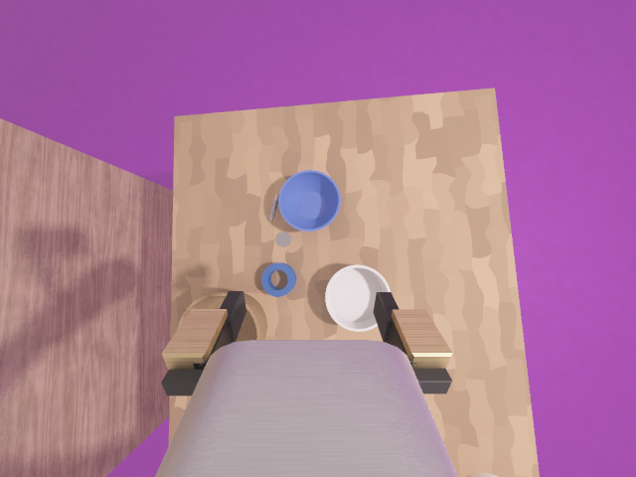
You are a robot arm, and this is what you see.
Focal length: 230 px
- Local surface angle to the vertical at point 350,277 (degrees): 90°
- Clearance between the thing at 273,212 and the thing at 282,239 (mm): 24 mm
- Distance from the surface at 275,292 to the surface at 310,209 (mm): 144 mm
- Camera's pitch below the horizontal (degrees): 83°
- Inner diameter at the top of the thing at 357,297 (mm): 87 mm
